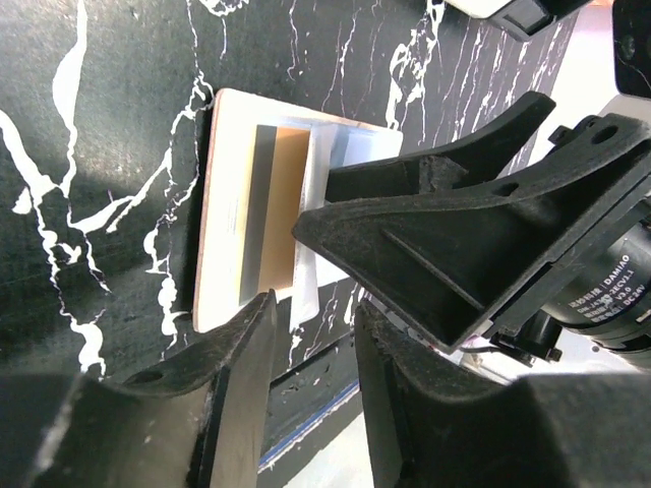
How far is the spot at pixel (x=272, y=216) from me, looking through this camera, in centimetres? Tell me briefly. Answer: Its depth is about 19.3 centimetres.
From the camera's point of view, which is nearer: the spot at pixel (x=160, y=287) or the spot at pixel (x=613, y=150)? Tell me briefly. Answer: The spot at pixel (x=613, y=150) is nearer.
Length of the straight line joining the spot at pixel (x=613, y=150) and the spot at pixel (x=506, y=240), in centimetres? Tell me briefly. Answer: Close to 4.3 centimetres.
